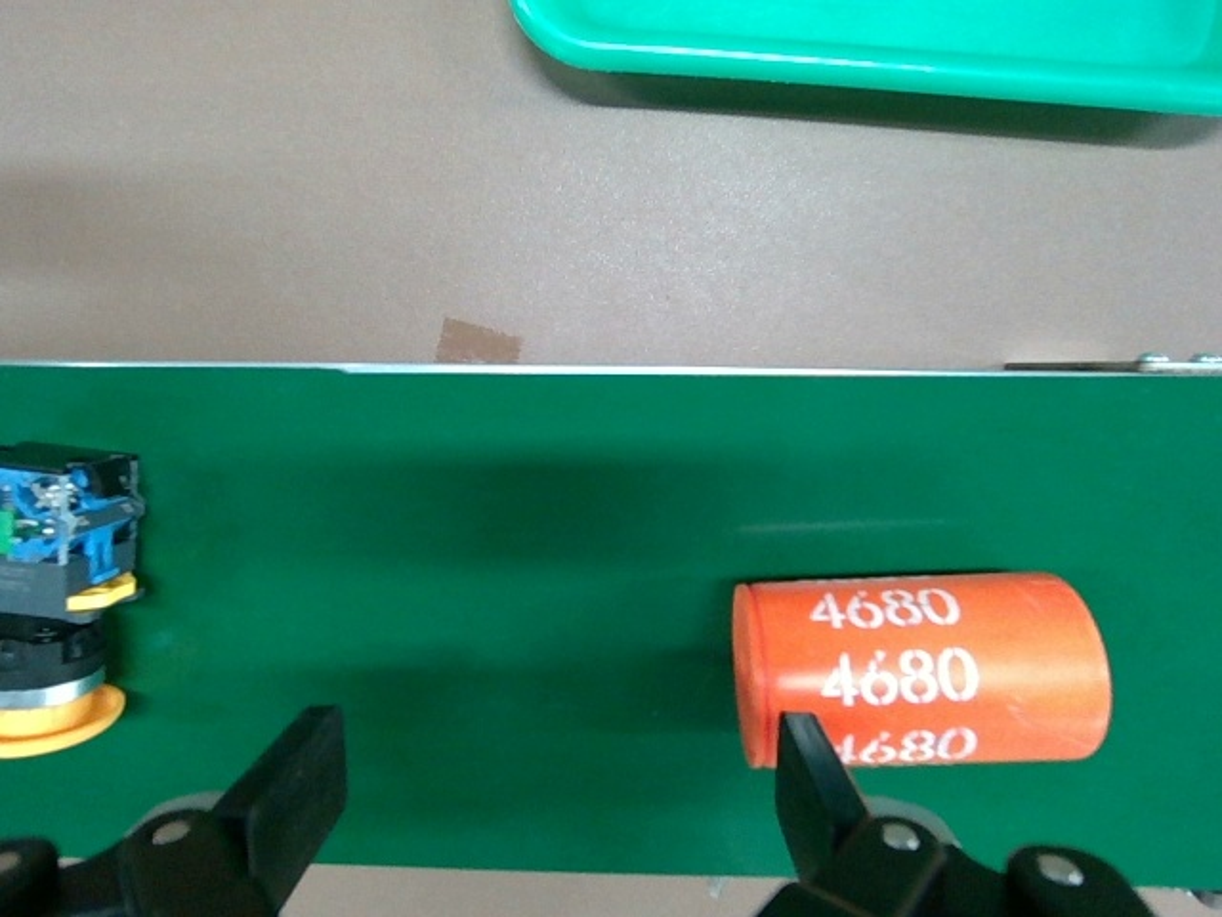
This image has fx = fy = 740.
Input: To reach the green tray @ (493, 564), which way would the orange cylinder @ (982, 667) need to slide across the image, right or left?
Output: left
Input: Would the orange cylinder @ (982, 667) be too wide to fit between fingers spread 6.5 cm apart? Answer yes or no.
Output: no
